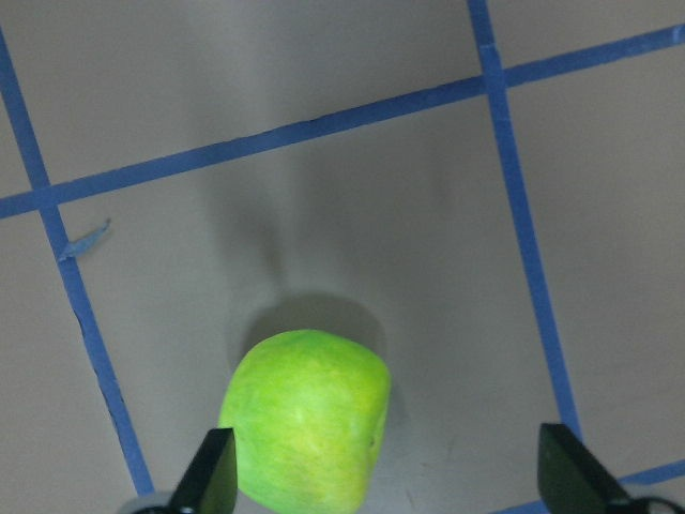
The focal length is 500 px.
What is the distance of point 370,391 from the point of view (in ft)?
0.73

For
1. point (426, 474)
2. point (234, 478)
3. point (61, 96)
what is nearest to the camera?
point (234, 478)

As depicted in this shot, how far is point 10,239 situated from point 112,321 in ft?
0.21

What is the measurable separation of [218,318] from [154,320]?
1.30 inches

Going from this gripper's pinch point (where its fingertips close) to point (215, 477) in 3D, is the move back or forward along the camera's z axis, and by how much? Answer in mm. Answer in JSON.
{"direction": "back", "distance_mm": 35}

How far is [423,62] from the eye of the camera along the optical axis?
244 millimetres

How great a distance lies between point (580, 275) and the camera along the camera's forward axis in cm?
26.3

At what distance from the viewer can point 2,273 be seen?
0.25m

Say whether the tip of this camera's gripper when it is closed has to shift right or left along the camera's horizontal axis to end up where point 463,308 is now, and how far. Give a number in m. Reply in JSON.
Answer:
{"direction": "right", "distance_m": 0.050}

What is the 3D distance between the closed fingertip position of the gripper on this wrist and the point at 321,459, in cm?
6.2

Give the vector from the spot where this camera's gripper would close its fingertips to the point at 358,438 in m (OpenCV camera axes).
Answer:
(-0.007, 0.021, 0.055)

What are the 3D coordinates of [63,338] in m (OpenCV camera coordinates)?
(-0.146, 0.043, 0.254)

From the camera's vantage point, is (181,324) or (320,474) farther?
(181,324)

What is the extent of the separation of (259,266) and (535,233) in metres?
0.14

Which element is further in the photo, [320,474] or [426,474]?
[426,474]

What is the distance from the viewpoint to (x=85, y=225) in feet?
0.81

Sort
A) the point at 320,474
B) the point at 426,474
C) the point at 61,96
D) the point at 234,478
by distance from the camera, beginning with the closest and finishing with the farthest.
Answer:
the point at 234,478
the point at 320,474
the point at 61,96
the point at 426,474

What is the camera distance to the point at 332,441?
0.691ft

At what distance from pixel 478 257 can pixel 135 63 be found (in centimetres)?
19.6

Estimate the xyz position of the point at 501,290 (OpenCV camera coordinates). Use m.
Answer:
(0.082, 0.018, 0.262)

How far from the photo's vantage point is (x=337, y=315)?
0.850 ft

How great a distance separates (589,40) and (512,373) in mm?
176

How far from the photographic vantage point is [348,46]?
9.48 inches

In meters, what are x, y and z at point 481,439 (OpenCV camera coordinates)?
(0.074, 0.101, 0.272)

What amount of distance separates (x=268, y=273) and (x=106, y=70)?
0.12 m

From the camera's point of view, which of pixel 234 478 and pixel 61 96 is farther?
pixel 61 96

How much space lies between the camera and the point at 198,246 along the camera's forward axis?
0.826 feet
